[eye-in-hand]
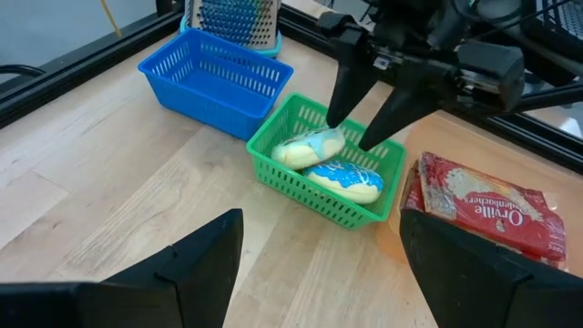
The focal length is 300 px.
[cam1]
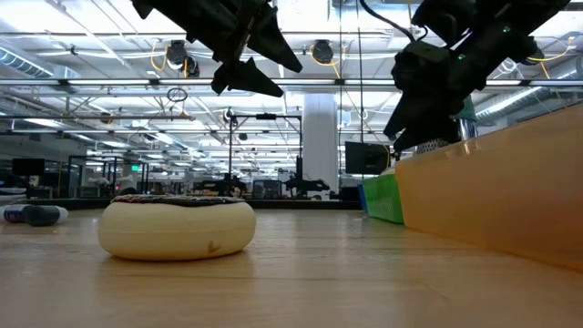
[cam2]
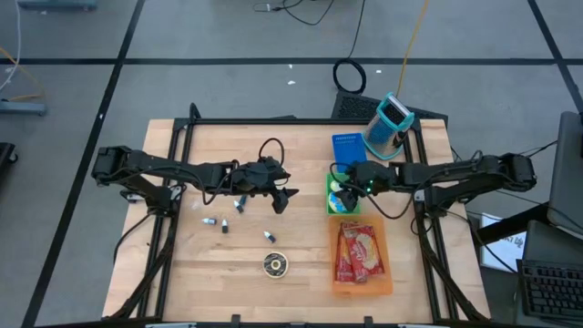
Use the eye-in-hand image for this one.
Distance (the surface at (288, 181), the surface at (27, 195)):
0.244 m
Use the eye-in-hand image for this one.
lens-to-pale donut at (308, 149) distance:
0.294 m
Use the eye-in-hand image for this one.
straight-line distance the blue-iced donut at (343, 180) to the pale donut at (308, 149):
0.047 m
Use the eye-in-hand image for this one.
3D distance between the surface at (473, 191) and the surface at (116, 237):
0.377 m
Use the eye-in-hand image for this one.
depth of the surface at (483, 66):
0.180 m
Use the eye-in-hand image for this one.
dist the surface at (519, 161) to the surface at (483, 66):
0.268 m
